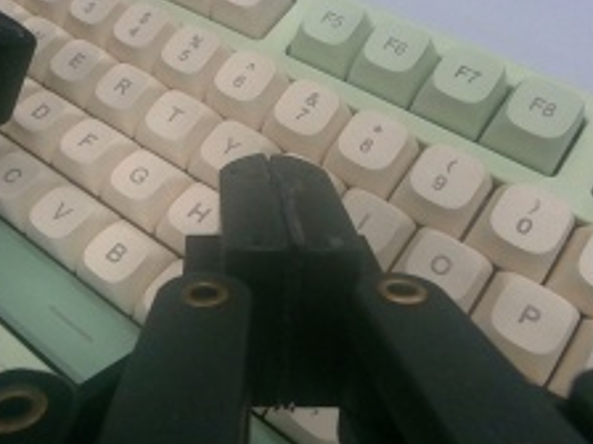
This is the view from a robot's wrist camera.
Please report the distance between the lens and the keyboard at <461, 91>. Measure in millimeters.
The depth is 143 millimeters.
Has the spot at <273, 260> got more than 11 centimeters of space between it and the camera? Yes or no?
No.
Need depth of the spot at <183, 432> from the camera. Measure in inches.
Around 1.9 inches.
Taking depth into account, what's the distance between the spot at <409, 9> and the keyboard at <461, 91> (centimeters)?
Close to 8.5 centimeters.
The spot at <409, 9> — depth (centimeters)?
Around 21.4 centimeters.
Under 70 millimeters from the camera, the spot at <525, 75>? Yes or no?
No.
